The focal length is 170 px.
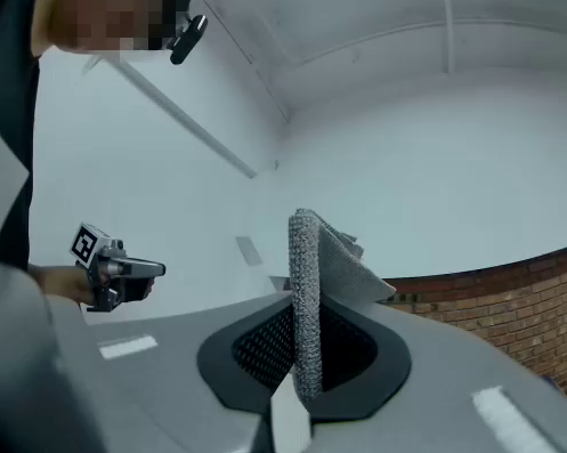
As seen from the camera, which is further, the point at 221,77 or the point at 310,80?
the point at 310,80

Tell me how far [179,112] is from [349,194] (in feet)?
3.796

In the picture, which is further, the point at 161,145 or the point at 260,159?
the point at 260,159

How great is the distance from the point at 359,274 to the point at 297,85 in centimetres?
189.6

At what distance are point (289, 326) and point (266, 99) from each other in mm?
1826

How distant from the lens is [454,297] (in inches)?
23.95

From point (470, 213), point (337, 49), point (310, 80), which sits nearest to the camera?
point (470, 213)

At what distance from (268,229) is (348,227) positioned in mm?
605

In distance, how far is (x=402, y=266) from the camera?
717 millimetres

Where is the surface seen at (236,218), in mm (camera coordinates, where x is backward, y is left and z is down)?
(-1196, 326, -53)

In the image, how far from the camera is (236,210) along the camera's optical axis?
1.198m

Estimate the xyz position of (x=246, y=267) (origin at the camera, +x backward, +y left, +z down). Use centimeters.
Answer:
(-123.2, 26.3, 29.4)

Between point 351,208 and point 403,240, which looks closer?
point 403,240

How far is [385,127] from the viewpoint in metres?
0.984

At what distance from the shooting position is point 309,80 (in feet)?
4.235

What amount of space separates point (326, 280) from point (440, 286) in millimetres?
1023

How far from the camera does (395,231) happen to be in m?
0.784

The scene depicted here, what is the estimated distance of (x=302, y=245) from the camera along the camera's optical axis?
0.088 m

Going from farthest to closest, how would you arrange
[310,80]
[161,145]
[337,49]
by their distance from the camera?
1. [310,80]
2. [337,49]
3. [161,145]

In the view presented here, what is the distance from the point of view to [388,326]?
0.061m

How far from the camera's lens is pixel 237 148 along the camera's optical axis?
1.170m

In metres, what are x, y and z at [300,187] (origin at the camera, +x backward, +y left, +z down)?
(-1.258, -0.125, -0.291)

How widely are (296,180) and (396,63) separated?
1.418 m
